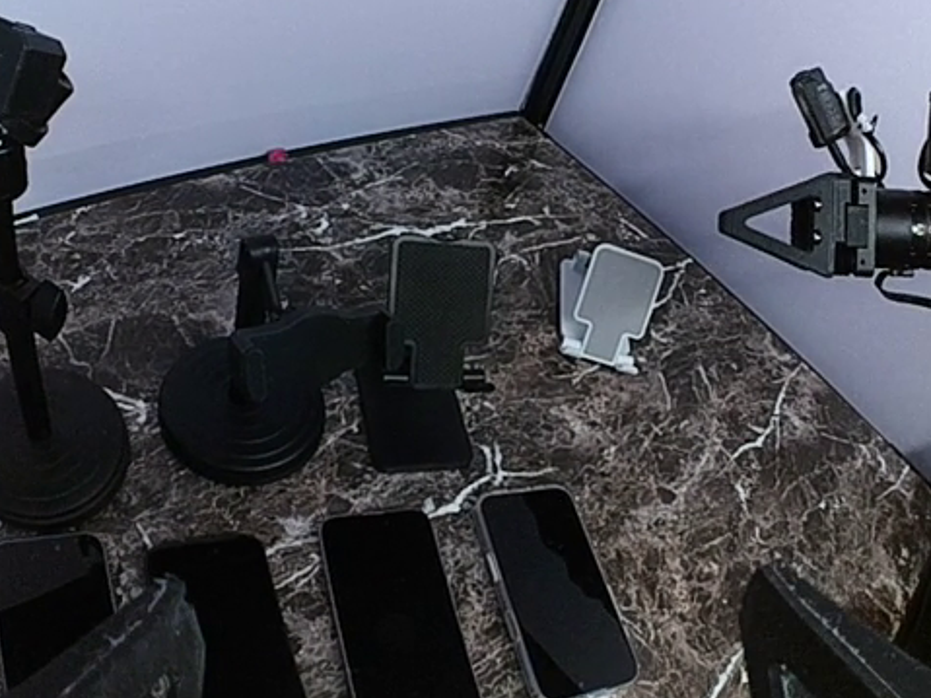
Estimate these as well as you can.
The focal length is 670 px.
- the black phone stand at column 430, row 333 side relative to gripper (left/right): Left.
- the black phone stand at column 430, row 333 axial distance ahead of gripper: 29.8 centimeters.
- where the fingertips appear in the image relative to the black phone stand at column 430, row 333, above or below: Below.
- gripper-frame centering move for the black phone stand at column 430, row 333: 2.2 centimeters left; 11.7 centimeters down.
